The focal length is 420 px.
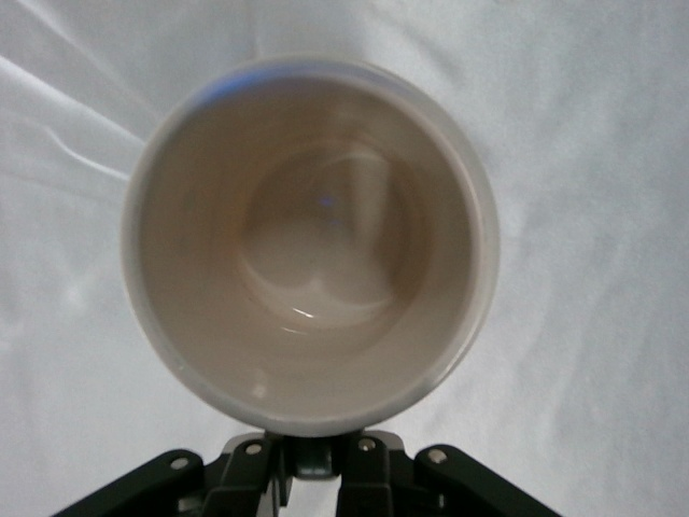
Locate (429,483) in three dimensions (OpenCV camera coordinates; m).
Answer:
(0.021, 0.056, 0.104)

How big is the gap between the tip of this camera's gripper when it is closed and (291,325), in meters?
0.036

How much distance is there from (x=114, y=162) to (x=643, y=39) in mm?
297

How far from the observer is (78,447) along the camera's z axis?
0.249 m

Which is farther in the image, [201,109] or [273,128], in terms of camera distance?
[273,128]

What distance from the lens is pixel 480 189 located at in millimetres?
229

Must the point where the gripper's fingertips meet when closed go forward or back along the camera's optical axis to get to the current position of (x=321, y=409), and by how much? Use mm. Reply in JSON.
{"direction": "back", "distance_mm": 53}

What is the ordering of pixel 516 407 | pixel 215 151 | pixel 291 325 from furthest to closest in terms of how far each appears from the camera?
pixel 516 407 → pixel 291 325 → pixel 215 151

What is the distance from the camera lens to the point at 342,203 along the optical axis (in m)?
0.178

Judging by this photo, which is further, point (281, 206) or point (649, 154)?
point (649, 154)

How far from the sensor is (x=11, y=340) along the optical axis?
0.794 ft

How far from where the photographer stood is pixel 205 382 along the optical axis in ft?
0.343

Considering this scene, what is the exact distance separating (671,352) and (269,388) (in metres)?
0.248

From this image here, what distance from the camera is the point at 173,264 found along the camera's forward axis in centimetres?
12.3

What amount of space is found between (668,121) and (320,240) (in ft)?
0.677

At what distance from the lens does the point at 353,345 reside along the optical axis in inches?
6.08

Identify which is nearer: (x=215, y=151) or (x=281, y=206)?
(x=215, y=151)

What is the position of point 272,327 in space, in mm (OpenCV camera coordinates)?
(-28, 26, 159)

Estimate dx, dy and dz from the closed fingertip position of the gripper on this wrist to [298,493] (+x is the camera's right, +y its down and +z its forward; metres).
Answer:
(-0.019, 0.083, 0.089)

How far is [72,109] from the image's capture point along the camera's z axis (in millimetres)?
227

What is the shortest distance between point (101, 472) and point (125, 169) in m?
0.183

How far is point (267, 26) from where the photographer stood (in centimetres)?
22.2

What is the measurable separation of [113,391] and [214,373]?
177 millimetres

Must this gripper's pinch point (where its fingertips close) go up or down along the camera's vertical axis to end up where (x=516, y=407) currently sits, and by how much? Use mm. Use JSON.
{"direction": "down", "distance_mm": 28}

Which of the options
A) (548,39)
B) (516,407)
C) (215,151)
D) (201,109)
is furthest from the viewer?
(516,407)

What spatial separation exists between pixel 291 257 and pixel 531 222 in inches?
5.52

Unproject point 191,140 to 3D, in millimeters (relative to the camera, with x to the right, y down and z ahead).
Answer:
(-43, -33, 115)
